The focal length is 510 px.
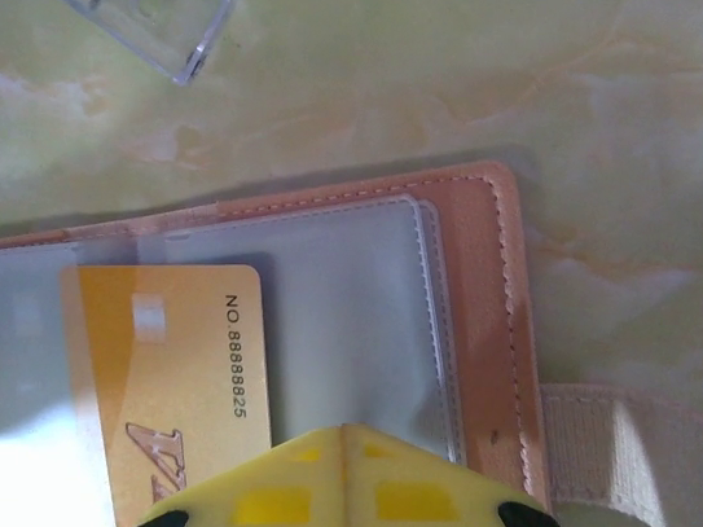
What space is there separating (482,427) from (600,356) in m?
0.025

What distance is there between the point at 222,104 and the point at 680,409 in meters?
0.106

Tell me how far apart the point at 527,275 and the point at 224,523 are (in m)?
0.065

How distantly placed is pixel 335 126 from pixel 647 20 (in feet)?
0.186

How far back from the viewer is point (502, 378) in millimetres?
96

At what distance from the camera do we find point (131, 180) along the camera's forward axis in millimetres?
118

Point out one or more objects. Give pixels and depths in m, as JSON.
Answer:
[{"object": "gold-orange credit card", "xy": [175, 370], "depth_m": 0.115}]

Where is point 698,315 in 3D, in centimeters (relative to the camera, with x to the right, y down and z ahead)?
(5.8, 0.9, 8.6)

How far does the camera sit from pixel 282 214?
4.17 inches

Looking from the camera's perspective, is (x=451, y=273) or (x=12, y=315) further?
(x=12, y=315)

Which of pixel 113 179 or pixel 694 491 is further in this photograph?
pixel 113 179

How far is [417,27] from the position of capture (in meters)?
0.095

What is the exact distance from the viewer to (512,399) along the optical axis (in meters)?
0.096

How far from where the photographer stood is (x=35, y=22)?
0.401 ft

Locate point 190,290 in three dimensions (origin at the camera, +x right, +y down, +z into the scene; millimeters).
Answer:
(-36, 6, 111)

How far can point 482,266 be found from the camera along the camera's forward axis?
0.312 feet

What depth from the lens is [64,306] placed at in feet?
0.406
